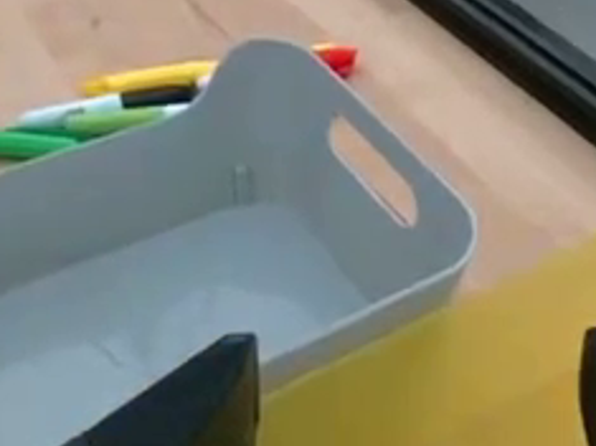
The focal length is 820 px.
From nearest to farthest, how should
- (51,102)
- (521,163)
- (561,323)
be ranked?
(561,323) → (521,163) → (51,102)

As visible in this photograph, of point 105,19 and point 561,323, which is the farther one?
point 105,19

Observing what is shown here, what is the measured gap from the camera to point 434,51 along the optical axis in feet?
1.50

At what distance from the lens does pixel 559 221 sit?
1.181 feet

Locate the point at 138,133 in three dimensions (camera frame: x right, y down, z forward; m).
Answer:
(-0.060, -0.034, 0.314)

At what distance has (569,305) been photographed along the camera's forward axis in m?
0.28

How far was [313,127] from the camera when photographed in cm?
31.8

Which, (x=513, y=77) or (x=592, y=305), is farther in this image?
(x=513, y=77)

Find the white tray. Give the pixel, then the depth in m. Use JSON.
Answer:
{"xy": [90, 307], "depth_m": 0.321}

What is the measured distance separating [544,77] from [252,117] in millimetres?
172

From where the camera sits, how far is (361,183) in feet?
1.00

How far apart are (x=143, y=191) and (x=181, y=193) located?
0.056 ft

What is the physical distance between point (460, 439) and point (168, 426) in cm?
22.4

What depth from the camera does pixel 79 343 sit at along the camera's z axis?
1.015ft

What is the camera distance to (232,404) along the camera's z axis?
0.09m

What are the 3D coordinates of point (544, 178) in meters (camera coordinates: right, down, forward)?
(0.116, -0.021, 0.381)

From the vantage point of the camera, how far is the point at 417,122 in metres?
0.41

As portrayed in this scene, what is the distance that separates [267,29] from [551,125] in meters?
0.17
